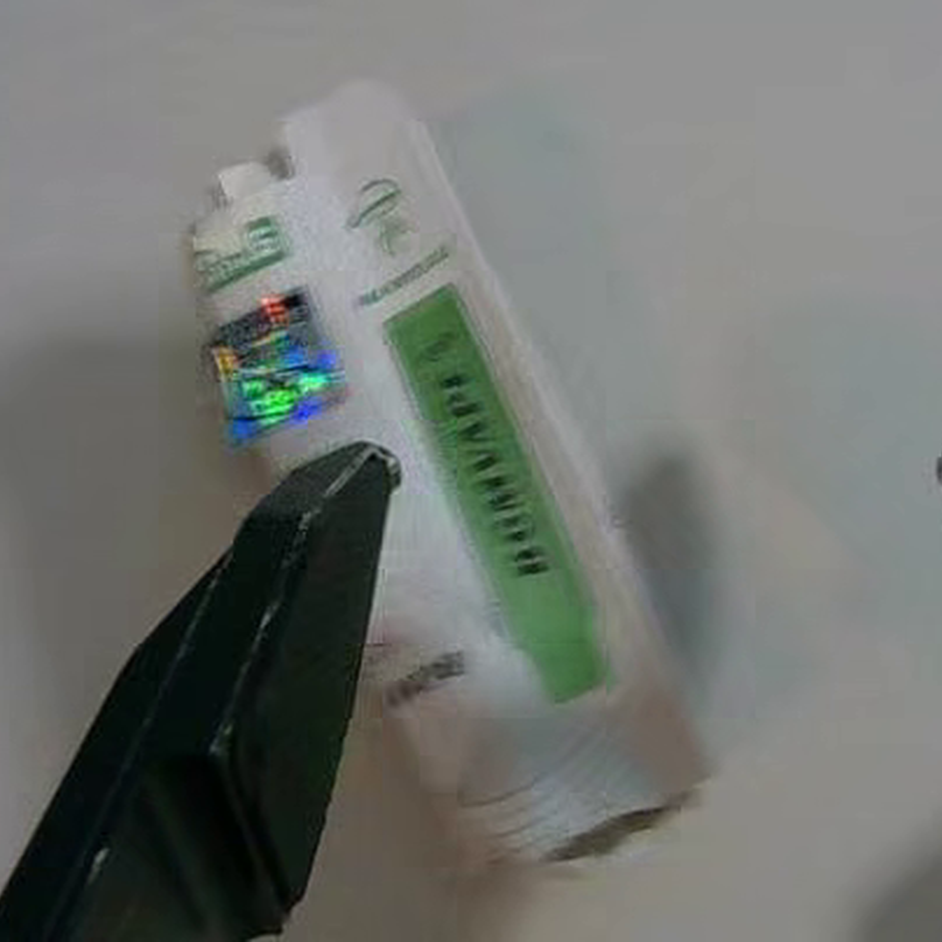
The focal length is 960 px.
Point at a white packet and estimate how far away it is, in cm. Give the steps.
Location: (364, 325)
Edge pixels: (277, 181), (601, 828)
Span in pixels = √((601 - 277)² + (828 - 181)²) = 724 px
Physical span ≈ 12.2 cm
Distance from the camera = focal length × physical span / span in pixels = 960 × 12.2 / 724 = 16.2 cm
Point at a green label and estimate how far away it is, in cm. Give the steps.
Location: (509, 511)
Edge pixels: (419, 301), (585, 691)
Span in pixels = √((585 - 419)² + (691 - 301)²) = 424 px
Physical span ≈ 7.0 cm
Distance from the camera = focal length × physical span / span in pixels = 960 × 7.0 / 424 = 15.8 cm
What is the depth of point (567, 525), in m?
0.15
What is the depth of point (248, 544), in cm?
8.0
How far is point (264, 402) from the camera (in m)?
0.16
